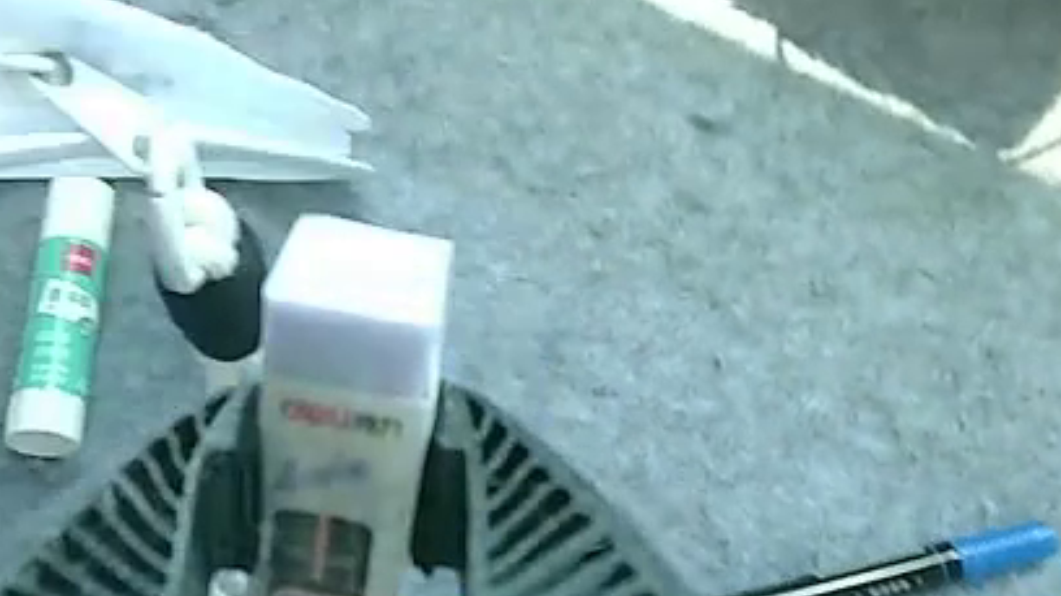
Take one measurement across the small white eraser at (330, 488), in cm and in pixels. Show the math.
True span ≈ 1.6 cm
Edges: (263, 482), (415, 497)
Span in pixels = sqrt((415 - 263)^2 + (497 - 482)^2) = 153 px
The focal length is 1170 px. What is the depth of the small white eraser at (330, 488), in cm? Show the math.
Distance from the camera = focal length * true span / span in pixels = 1170 * 1.6 / 153 = 12.2 cm
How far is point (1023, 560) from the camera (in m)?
0.284
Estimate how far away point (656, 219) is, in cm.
34.8
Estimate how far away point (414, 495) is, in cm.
12.0
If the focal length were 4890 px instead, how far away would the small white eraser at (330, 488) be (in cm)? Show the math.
Distance from the camera = focal length * true span / span in pixels = 4890 * 1.6 / 153 = 51.1 cm
